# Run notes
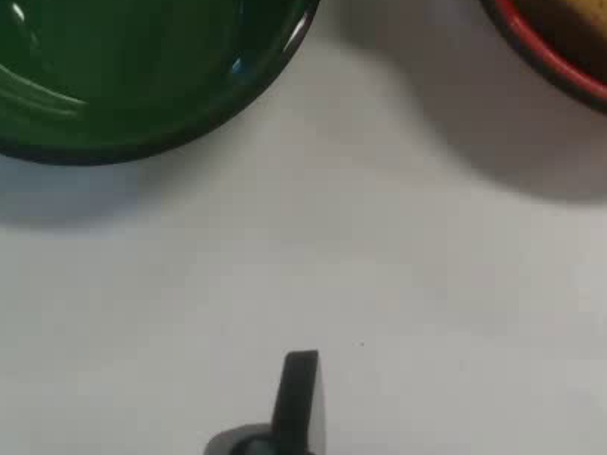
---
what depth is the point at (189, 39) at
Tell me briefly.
Somewhere near 353 mm.
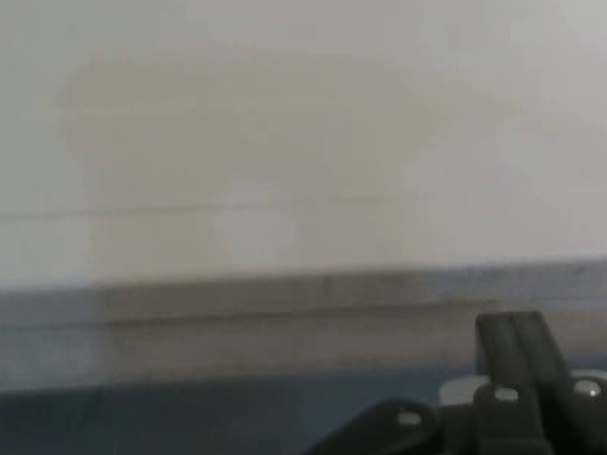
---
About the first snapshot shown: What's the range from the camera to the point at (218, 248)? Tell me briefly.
Roughly 341 mm from the viewpoint.
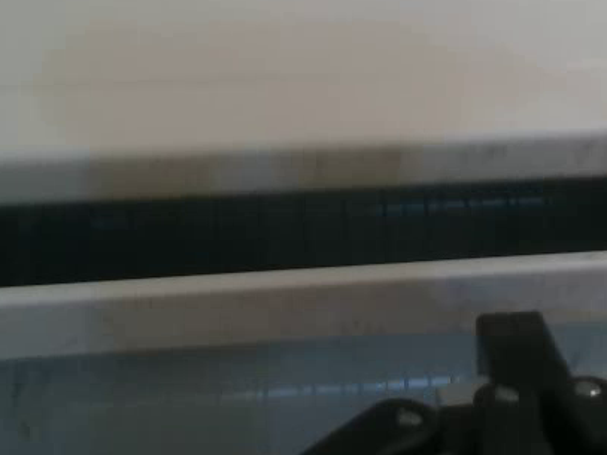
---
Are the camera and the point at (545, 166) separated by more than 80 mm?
yes
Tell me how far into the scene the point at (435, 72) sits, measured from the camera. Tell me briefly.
Approximately 206 mm.
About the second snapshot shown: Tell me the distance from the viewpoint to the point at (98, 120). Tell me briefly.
236 mm from the camera.
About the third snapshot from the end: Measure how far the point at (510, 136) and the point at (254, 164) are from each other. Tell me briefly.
Estimated: 99 mm.
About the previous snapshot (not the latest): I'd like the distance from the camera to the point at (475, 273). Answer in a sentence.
The depth is 214 mm.
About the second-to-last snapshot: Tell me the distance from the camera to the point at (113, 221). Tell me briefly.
Looks like 218 mm.
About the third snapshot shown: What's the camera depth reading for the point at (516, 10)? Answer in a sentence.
It's about 217 mm away.
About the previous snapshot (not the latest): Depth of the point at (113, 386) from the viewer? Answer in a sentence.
It's 242 mm away.
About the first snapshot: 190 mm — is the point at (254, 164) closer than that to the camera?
no
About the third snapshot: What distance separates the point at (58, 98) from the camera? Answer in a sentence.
That's 202 mm.
